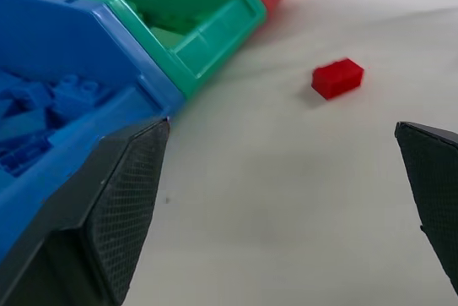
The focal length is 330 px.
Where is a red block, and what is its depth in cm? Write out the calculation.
Pixel: (336, 79)
Endpoints: (313, 87), (363, 70)
Size in pixels = sqrt((363 - 313)^2 + (87 - 70)^2) = 53 px
Real size ≈ 3.7 cm
Depth = focal length * real size / size in pixels = 330 * 3.7 / 53 = 23.0 cm
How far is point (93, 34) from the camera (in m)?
0.164
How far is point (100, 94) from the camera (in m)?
0.181
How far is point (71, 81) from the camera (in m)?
0.187
